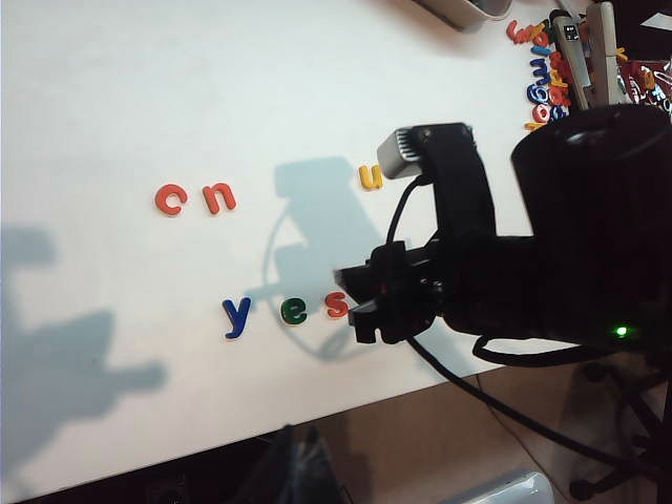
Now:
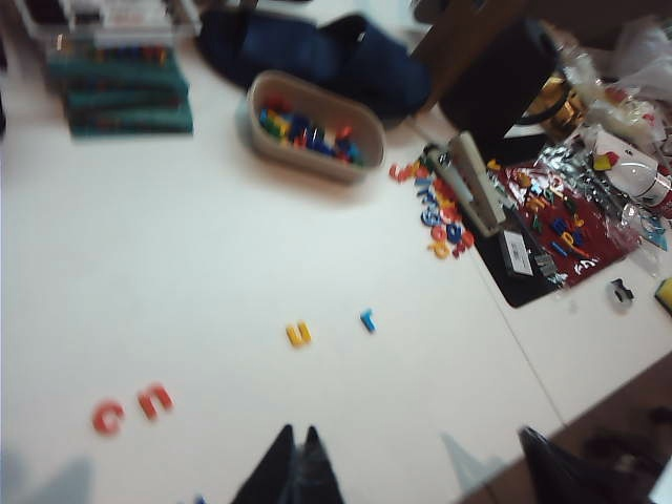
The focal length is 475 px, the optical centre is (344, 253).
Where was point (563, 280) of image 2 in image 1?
hidden
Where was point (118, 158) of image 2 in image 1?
out of view
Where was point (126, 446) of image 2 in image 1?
[185, 234]
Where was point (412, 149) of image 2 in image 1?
[538, 9]
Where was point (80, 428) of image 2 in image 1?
[142, 204]
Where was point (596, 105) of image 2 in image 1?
out of view
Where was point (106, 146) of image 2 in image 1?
out of view
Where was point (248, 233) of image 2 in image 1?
[341, 52]
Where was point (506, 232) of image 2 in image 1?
hidden
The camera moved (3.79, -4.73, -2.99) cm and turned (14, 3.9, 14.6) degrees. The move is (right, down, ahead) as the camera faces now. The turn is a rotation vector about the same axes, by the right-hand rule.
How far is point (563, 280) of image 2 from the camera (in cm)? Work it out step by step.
Match in image 1: hidden, so can't triangulate
Depth by eye ≈ 76.3 cm
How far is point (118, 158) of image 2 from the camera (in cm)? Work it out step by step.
Match in image 1: out of view, so can't triangulate
Depth by eye ≈ 51.5 cm
